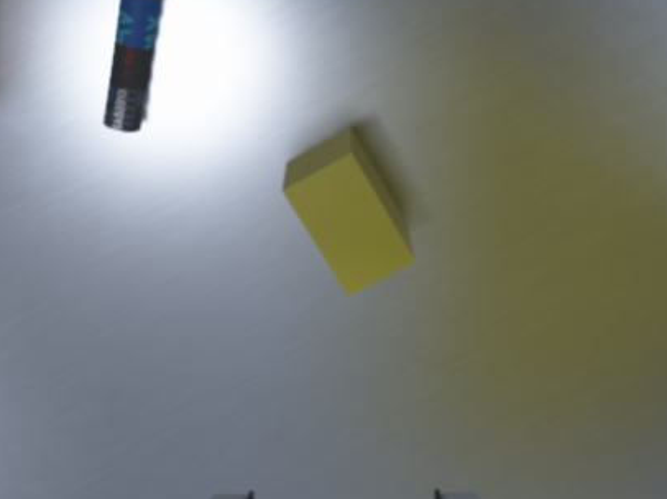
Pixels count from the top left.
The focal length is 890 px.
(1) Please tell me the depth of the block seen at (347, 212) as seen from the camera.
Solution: I'd estimate 318 mm.
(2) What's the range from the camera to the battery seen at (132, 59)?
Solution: About 316 mm.
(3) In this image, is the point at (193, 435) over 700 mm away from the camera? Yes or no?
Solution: no
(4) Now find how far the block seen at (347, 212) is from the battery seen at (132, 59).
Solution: ~94 mm
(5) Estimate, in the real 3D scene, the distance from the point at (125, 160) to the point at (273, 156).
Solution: About 57 mm, straight-line.
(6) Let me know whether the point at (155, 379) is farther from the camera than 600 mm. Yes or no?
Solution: no
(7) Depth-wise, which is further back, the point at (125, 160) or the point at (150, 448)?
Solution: I'd go with the point at (150, 448).
